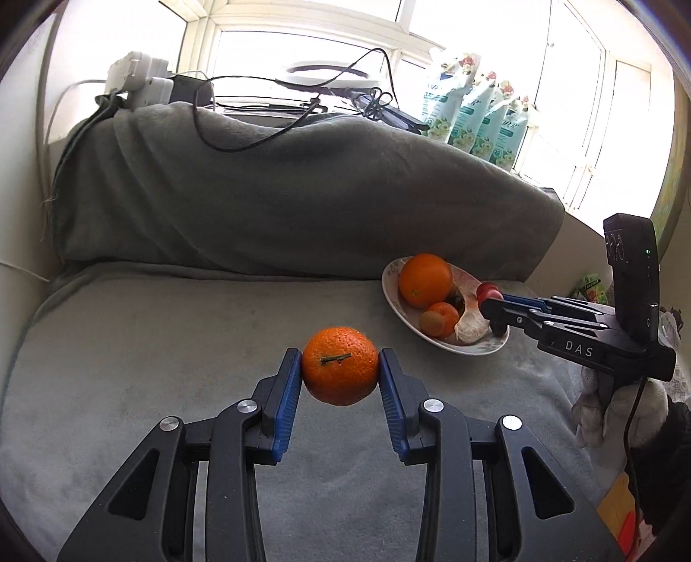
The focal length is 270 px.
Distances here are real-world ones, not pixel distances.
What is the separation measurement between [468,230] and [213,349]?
0.358 metres

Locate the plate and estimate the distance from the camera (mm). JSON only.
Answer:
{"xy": [445, 344], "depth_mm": 261}

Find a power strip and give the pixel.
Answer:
[138,82]

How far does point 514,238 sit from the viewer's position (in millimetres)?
377

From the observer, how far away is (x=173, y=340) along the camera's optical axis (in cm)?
21.5

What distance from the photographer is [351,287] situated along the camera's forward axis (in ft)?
1.106

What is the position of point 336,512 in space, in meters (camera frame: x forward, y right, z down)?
(0.134, -0.003, 0.154)

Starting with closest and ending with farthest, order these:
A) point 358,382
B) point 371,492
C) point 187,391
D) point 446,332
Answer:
point 358,382, point 371,492, point 187,391, point 446,332

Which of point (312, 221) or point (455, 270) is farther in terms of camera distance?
point (455, 270)

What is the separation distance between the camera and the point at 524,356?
294mm

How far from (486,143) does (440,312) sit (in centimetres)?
42.5

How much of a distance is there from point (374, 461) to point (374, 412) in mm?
45

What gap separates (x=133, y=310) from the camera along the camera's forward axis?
224mm

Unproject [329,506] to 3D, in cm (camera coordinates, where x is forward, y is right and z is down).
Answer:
(13.7, -0.8, 15.1)

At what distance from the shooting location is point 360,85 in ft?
1.346

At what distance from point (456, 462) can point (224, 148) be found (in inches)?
9.64

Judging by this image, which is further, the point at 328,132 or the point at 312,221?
the point at 312,221

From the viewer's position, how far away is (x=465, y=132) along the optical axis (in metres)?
0.426

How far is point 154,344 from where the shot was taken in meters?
0.204

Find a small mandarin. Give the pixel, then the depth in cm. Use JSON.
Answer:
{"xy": [340, 365], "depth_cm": 10.4}
